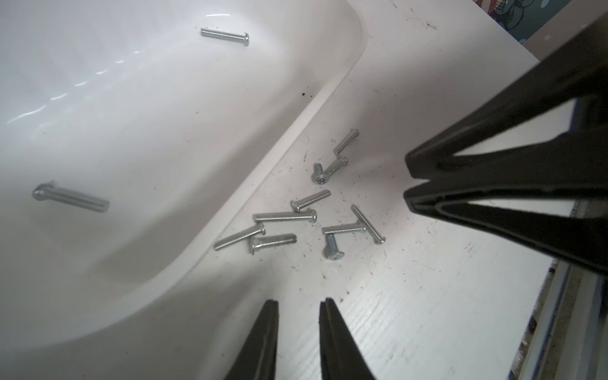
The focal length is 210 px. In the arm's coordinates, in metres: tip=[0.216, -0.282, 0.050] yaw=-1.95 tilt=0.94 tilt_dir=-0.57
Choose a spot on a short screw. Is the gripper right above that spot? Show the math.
Short screw: at (319, 177)
Spot straight below the gripper: (283, 303)
Gap right in the picture ~ 0.026 m
Gap up in the picture ~ 0.084 m
Picture right, in the arm's axes = (cos(yaw), sin(yaw)) = (cos(-1.95), sin(-1.95)) = (-0.370, -0.929)
Picture up, in the arm's axes = (-sin(yaw), cos(yaw)) = (0.929, -0.370)
Move = gap right * picture right + gap up * picture up = 0.026 * (-0.370, -0.929) + 0.084 * (0.929, -0.370) = (0.068, -0.055) m
New position = tip + move = (0.216, -0.282) + (0.068, -0.055) = (0.284, -0.337) m
Distance to move = sqrt(0.068**2 + (-0.055)**2) = 0.087 m
Lined up (within 0.02 m)? 0.087 >= 0.02, so no
